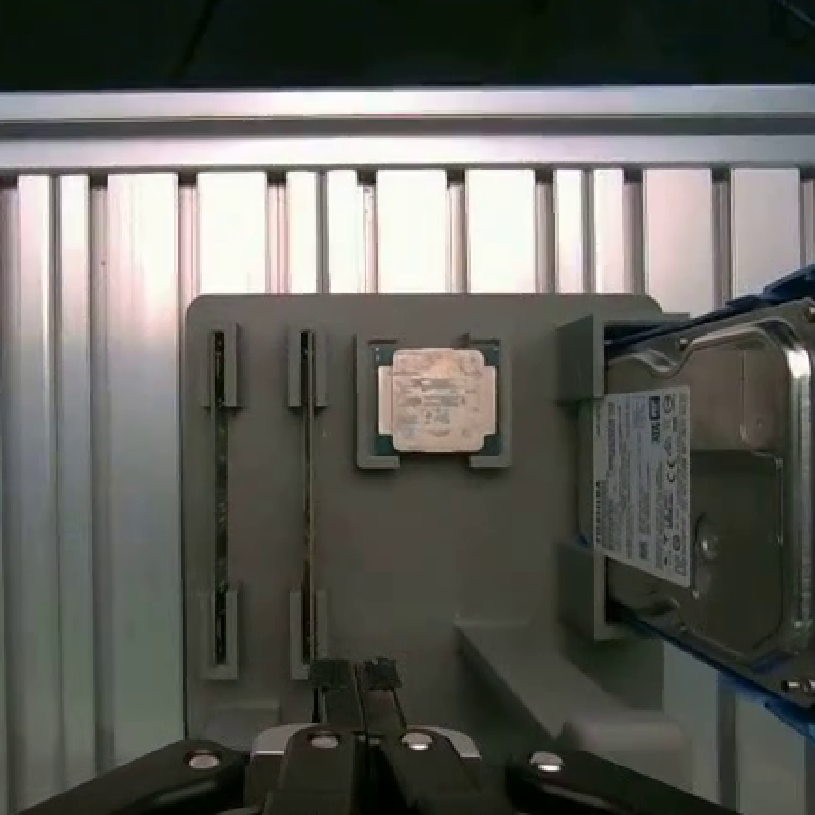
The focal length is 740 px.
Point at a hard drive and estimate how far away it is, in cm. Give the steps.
Pixel: (744, 539)
Opposite edges: (747, 307), (747, 681)
Apparent span = 681 − 307 = 374 px
Physical span ≈ 10.3 cm
Distance from the camera = focal length × physical span ÷ apparent span = 740 × 10.3 ÷ 374 = 20.4 cm
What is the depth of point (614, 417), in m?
0.275
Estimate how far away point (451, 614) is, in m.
0.318
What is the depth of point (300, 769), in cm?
9.5
